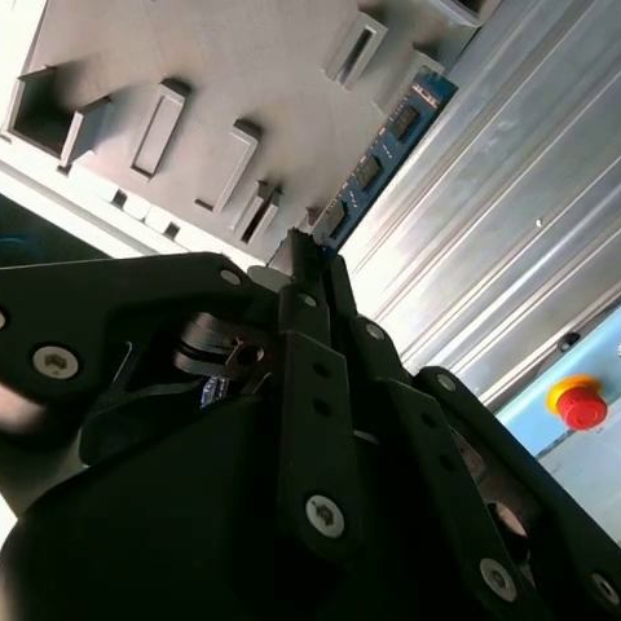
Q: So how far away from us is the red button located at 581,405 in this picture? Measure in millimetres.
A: 334 millimetres
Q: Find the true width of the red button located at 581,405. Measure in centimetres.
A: 3.3 centimetres
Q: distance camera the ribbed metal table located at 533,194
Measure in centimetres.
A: 32.1 centimetres
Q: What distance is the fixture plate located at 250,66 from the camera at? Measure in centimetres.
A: 28.5 centimetres
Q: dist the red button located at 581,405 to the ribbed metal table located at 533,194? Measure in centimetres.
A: 14.2 centimetres
